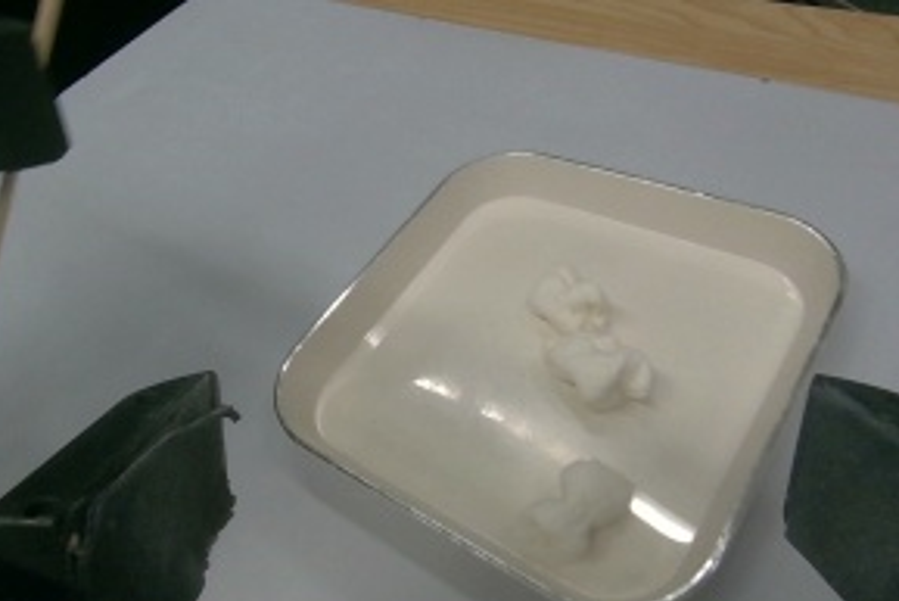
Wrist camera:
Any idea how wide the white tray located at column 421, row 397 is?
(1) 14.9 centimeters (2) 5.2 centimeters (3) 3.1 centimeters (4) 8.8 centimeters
(1)
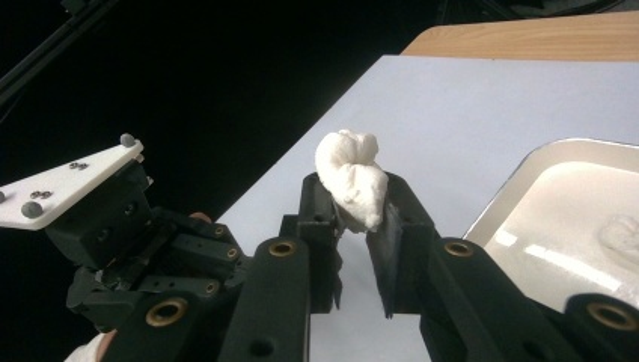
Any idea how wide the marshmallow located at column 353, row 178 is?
1.6 centimeters
